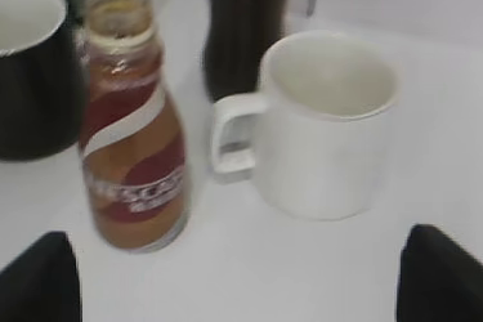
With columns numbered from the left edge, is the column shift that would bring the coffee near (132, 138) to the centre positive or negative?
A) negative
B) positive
B) positive
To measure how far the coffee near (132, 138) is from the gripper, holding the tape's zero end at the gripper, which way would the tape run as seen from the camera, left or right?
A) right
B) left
B) left
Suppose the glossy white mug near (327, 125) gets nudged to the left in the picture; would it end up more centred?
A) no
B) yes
B) yes
